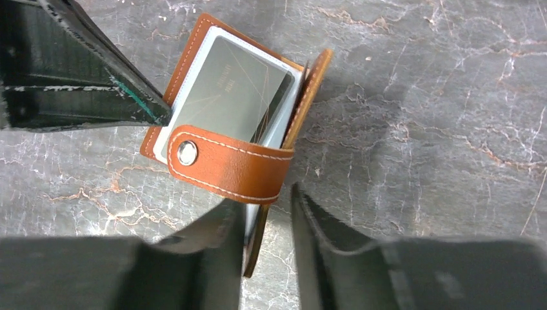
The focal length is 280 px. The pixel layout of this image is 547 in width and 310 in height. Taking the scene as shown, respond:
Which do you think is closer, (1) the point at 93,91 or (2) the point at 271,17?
(1) the point at 93,91

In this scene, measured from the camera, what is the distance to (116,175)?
0.802 feet

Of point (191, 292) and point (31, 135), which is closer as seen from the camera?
point (191, 292)

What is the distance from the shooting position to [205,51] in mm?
174

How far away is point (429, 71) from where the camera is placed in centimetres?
15.5

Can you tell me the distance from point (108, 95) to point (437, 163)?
186mm

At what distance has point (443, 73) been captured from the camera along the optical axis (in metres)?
0.152

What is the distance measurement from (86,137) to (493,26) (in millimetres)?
321

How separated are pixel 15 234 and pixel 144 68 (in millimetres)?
236

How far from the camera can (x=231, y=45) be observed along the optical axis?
17.2 cm

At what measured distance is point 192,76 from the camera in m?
0.176

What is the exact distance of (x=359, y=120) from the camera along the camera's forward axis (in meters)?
0.168

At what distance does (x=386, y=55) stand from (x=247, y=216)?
4.87 inches

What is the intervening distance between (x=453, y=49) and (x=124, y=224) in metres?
0.267

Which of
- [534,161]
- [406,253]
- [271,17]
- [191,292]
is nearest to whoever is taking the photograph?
[406,253]

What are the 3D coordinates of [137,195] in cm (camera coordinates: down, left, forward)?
(3.3, 11.2, 23.2)

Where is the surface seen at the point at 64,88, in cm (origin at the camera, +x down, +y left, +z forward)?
(-3.6, 11.0, 14.6)

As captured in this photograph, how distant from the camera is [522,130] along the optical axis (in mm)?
137

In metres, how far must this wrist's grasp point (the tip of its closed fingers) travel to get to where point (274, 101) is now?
0.057

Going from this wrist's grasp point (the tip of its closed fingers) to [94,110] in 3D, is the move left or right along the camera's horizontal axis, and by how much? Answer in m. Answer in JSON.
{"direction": "left", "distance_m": 0.100}

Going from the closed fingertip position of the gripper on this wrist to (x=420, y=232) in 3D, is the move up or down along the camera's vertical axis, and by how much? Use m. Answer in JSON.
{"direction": "down", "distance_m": 0.024}

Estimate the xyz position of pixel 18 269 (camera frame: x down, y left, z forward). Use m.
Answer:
(0.013, 0.029, 0.032)

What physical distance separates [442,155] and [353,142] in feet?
0.155

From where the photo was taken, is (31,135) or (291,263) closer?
(291,263)

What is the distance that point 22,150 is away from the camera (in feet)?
1.002

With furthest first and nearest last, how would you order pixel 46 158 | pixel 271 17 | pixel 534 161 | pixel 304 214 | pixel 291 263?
1. pixel 46 158
2. pixel 271 17
3. pixel 291 263
4. pixel 534 161
5. pixel 304 214

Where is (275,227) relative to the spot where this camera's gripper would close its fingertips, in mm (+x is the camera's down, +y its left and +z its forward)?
(30, -4, 33)
